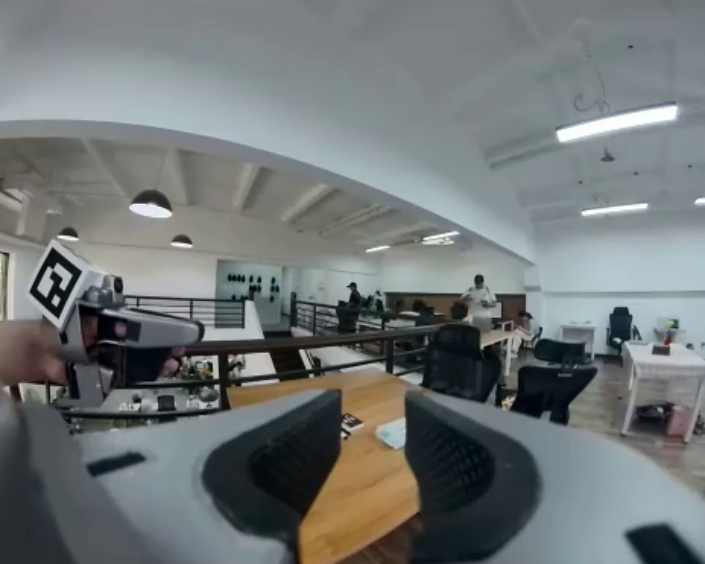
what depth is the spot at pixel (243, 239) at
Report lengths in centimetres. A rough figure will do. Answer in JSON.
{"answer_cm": 638}
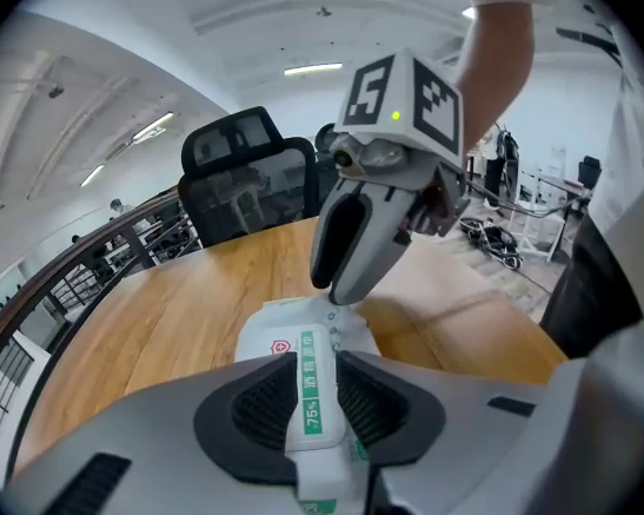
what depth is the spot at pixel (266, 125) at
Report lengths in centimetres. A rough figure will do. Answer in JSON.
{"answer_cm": 48}
